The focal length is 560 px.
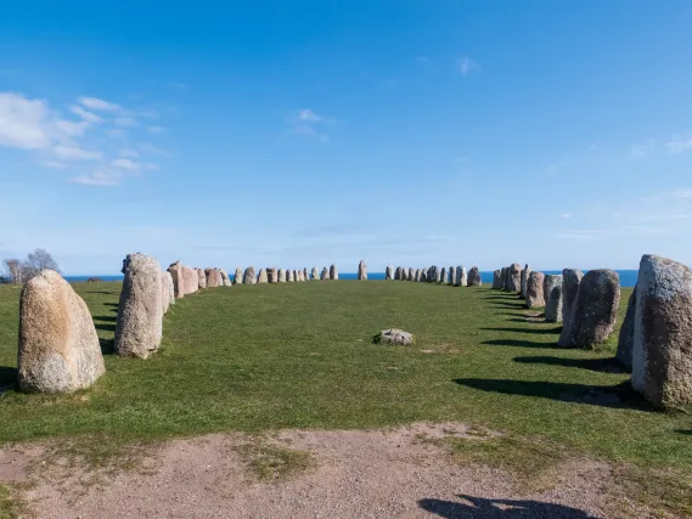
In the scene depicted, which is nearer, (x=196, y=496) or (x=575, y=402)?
(x=196, y=496)

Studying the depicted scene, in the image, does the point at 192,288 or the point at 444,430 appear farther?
the point at 192,288

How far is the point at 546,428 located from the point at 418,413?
2.06 meters

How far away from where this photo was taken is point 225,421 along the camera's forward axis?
9029 millimetres

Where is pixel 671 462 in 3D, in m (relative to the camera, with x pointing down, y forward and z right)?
(2.68, 7.35, 4.30)

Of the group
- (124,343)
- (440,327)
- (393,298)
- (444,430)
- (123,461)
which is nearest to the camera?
(123,461)

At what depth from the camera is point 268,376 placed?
39.4 ft

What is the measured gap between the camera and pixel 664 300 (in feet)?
31.6

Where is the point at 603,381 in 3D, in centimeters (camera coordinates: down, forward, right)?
(256, 1173, 542)

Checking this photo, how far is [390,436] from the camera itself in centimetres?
844

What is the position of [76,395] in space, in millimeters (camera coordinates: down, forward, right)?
(2400, 9843, -4751)

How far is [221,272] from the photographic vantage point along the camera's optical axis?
40.5 meters

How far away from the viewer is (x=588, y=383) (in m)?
11.5

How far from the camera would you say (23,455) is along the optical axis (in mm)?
7388

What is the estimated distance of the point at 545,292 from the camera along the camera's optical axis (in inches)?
933

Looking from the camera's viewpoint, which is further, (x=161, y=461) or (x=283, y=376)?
(x=283, y=376)

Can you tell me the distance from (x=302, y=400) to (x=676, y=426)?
622 centimetres

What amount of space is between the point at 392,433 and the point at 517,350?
7673 mm

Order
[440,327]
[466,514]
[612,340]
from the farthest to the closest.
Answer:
[440,327]
[612,340]
[466,514]

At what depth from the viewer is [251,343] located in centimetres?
1589

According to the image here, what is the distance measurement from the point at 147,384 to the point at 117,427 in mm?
2660

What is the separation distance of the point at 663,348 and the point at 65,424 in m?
9.86

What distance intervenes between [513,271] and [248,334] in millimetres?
19945
